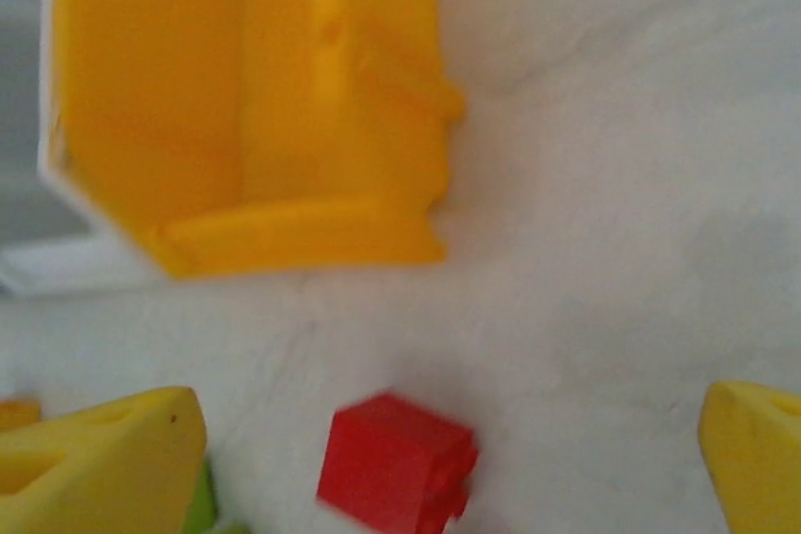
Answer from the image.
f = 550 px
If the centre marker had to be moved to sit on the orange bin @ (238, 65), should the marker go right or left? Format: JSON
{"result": "left"}

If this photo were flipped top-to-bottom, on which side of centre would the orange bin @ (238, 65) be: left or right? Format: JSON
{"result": "left"}

